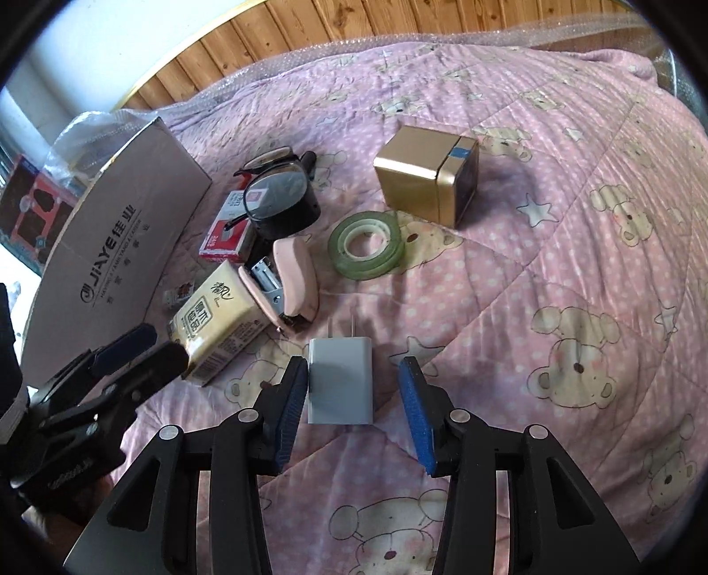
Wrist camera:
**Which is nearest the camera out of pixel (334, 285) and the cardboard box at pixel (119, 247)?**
pixel (334, 285)

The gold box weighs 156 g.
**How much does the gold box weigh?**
156 g

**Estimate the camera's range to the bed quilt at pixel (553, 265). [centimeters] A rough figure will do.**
roughly 13 cm

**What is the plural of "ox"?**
Oxen

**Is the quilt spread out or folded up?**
Spread out

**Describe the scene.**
A black gripper with blue pads reaches over a pink quilt printed with cartoon bears and stars. On the quilt are a white charger, a roll of green tape, a gold box, a pink stapler and a few other small items. A large white box stands on the left, and there is wood panelling at the back.

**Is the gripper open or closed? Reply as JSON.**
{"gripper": "open"}

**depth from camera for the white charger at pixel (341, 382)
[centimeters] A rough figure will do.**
roughly 12 cm

